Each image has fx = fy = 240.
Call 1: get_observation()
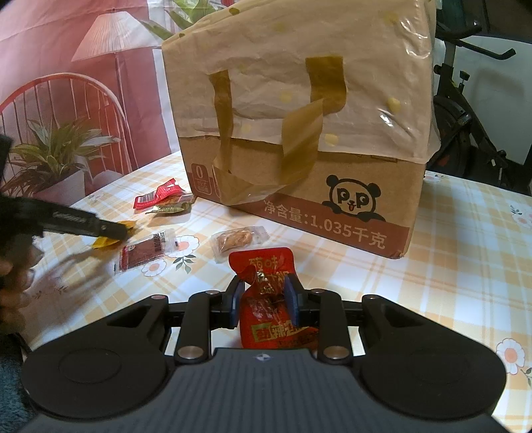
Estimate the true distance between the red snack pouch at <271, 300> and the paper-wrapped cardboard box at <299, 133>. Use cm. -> 12.4 cm.
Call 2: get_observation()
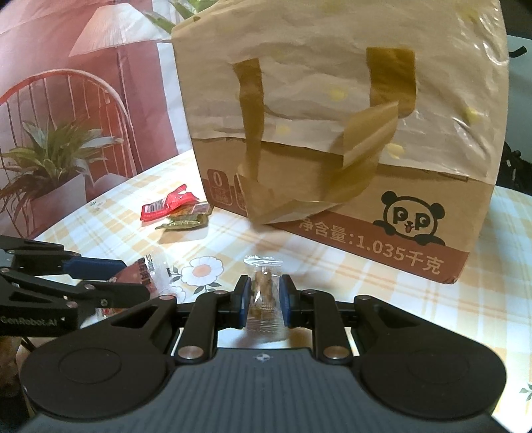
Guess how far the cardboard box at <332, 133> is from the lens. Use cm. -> 15.5 cm.
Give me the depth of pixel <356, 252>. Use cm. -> 19.6 cm.
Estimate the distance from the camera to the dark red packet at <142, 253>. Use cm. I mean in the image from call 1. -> 24.1 cm.
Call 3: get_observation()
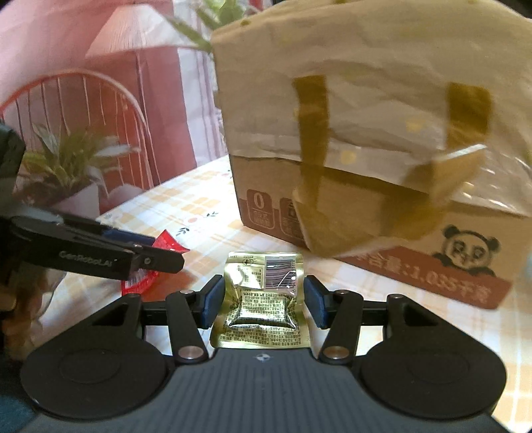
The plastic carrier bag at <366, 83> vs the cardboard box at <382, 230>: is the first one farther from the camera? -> No.
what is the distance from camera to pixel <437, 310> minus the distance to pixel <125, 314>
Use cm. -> 7.6 cm.
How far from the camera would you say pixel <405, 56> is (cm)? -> 10.2 cm.
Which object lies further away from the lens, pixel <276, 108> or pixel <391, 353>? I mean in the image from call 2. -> Pixel <276, 108>.
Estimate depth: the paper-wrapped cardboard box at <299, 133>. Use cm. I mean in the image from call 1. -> 18.1 cm.
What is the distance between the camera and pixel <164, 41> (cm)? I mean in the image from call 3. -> 42.7 cm.
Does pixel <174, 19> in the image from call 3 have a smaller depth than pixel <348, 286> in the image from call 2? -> No.
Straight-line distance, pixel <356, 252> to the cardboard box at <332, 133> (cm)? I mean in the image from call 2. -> 10.0 cm.
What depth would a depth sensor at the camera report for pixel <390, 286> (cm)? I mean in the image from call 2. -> 16.4 cm.
